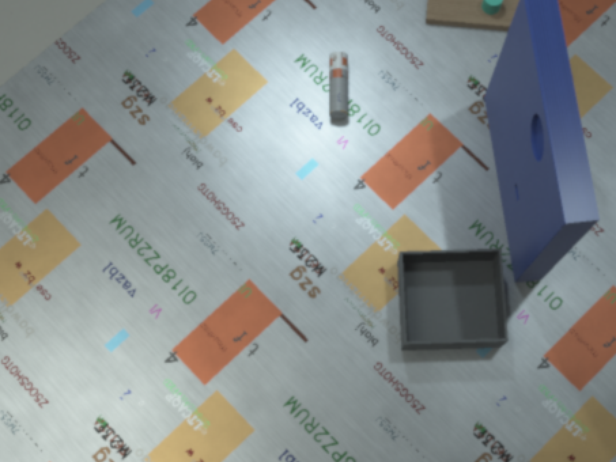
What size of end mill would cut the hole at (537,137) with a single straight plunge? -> 1.6 inches
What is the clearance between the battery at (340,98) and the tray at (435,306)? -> 6.6 inches
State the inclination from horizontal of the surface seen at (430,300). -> 0°
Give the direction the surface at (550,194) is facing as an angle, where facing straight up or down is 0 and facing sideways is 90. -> 90°
